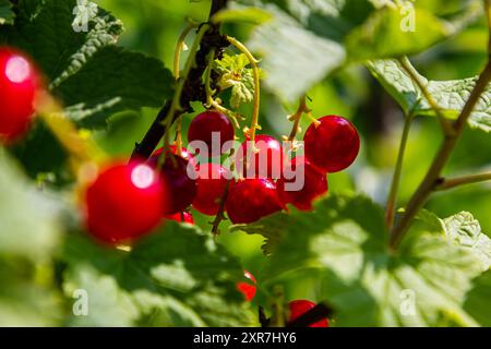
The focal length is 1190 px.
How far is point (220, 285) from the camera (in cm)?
15.7
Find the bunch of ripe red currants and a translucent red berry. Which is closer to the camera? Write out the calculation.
Bunch of ripe red currants: pixel (217, 182), depth: about 19.7 cm
Translucent red berry: pixel (123, 202), depth: about 14.1 cm
Comparison: 14.1 < 19.7
Answer: translucent red berry
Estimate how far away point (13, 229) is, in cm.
11.8
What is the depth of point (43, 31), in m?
0.176
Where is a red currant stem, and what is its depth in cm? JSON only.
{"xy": [176, 75], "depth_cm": 18.2}
